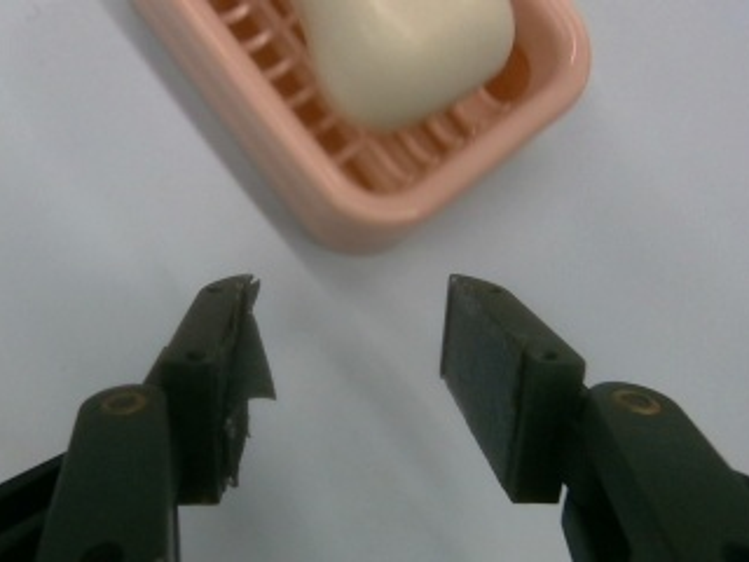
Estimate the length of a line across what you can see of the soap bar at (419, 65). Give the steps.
Physical size ~ 4.3 cm
Edge pixels: (317, 65), (502, 65)
Size in the image = 502 - 317 = 185 px
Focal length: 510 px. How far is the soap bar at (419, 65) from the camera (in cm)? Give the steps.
Distance from the camera = focal length * physical size / size in the image = 510 * 4.3 / 185 = 11.9 cm
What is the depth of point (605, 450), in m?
0.063
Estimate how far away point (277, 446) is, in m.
0.143
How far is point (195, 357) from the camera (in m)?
0.074
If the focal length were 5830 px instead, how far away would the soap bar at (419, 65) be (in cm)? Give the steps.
Distance from the camera = focal length * physical size / size in the image = 5830 * 4.3 / 185 = 135.5 cm
